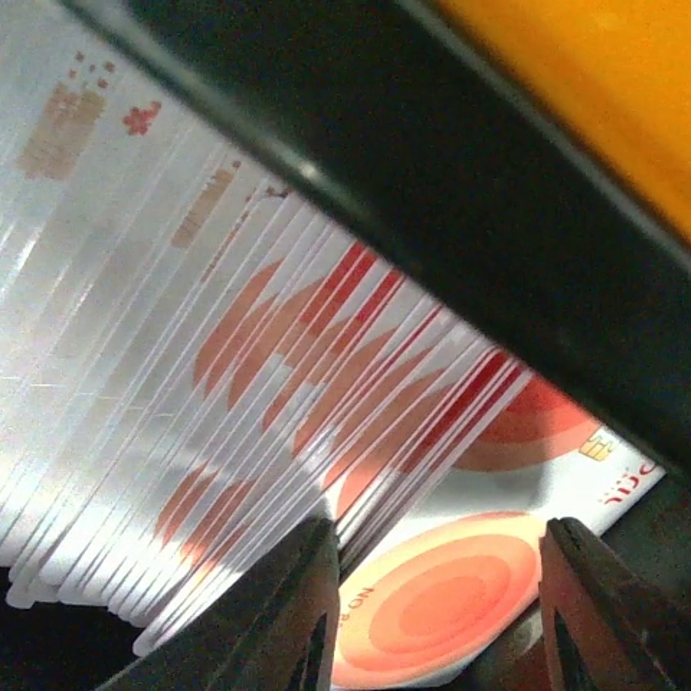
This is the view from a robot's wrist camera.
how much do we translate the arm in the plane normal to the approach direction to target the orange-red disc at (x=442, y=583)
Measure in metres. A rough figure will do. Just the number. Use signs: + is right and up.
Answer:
(+0.00, -0.01)
